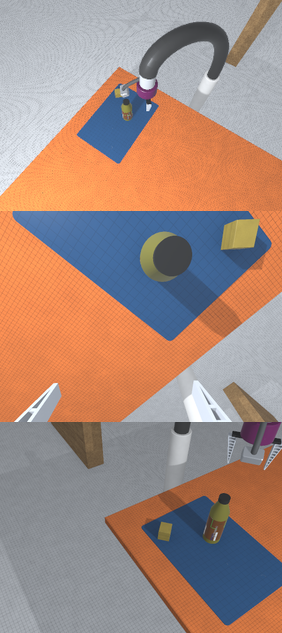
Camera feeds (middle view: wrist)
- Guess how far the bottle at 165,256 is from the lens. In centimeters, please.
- 11.5 centimeters
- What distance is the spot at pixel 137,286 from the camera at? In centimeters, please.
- 29.1 centimeters
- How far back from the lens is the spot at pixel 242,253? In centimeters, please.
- 27.0 centimeters
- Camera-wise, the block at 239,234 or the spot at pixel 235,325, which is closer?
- The block at 239,234
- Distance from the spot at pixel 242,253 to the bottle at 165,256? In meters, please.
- 0.240 meters
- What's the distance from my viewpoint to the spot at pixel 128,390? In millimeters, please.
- 390 millimeters
